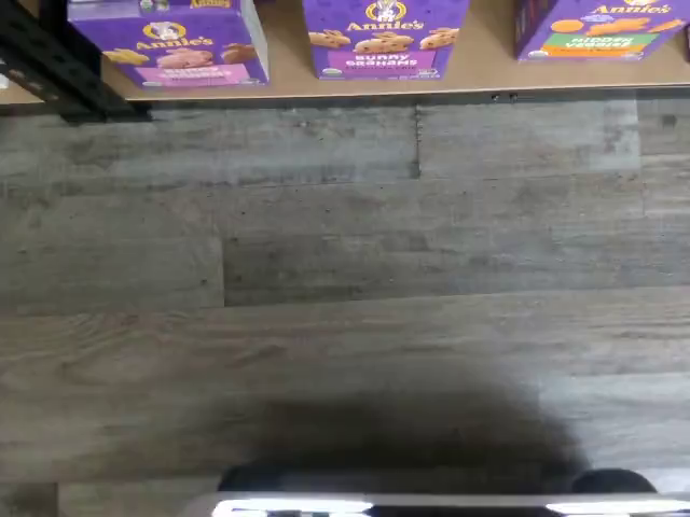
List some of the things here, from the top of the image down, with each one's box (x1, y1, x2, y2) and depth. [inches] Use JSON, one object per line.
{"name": "purple snack box", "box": [68, 0, 268, 88], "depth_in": 22.7}
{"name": "purple snack box", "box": [303, 0, 469, 80], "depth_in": 24.0}
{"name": "purple snack box", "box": [515, 0, 690, 60], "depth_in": 24.8}

